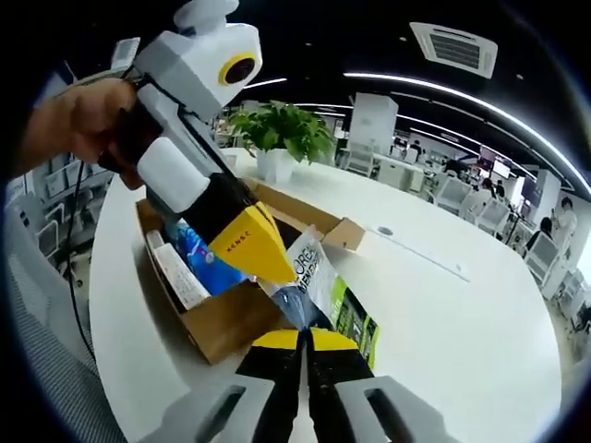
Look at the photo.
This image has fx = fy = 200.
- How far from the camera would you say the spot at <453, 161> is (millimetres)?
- The spot at <453, 161> lies at roughly 1918 mm from the camera.
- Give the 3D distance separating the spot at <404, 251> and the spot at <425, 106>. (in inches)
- Measured in 3D, the distance from the spot at <404, 251> to the spot at <425, 106> is 236.2 in.
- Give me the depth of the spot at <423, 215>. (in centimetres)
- In this image, the depth of the spot at <423, 215> is roughly 62.8 cm.
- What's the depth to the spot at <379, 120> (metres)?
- The z-distance from the camera to the spot at <379, 120> is 4.265 m.
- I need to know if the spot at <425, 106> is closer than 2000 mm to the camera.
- No.
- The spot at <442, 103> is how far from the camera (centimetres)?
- The spot at <442, 103> is at a depth of 312.0 cm.
